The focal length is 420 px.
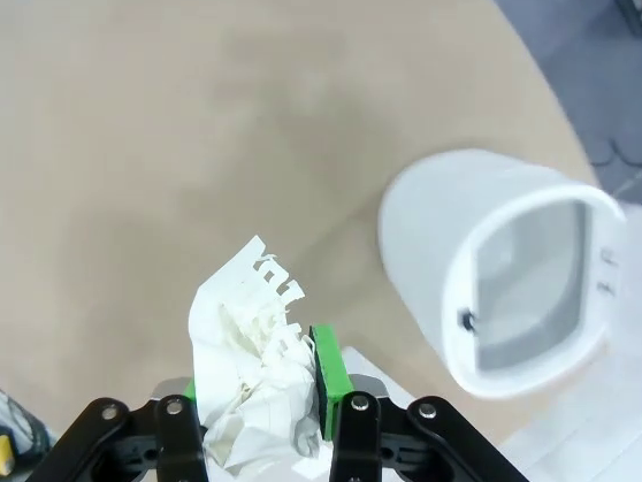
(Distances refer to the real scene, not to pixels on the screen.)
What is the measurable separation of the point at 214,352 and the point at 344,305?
237 mm

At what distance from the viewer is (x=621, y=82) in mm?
1228

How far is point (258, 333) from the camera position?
0.124 m

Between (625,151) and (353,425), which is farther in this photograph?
(625,151)

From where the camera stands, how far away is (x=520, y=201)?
0.190 m

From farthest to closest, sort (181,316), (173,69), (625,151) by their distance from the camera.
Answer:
(625,151)
(181,316)
(173,69)

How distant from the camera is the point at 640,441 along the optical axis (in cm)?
95.7

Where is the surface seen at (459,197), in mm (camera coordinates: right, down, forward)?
(78, -25, 226)

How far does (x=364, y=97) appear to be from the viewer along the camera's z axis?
0.955 ft

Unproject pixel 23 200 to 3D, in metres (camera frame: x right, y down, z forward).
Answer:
(-0.240, -0.035, 0.278)

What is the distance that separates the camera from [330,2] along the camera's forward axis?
0.264 metres

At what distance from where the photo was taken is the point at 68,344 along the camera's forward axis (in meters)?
0.327

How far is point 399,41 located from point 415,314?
195 mm

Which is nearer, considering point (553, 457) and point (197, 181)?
point (197, 181)

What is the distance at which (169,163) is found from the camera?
288 mm

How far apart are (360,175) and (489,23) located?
163 millimetres

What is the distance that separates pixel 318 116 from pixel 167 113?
108 mm

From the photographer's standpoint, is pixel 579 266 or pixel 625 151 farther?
pixel 625 151

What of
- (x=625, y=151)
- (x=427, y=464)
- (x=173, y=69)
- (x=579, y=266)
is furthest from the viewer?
(x=625, y=151)

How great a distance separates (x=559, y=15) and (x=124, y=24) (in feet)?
4.715

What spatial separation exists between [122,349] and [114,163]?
0.539ft

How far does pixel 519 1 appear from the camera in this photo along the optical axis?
109.4 cm

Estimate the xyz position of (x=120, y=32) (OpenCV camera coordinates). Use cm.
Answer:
(-14.1, -15.0, 24.9)
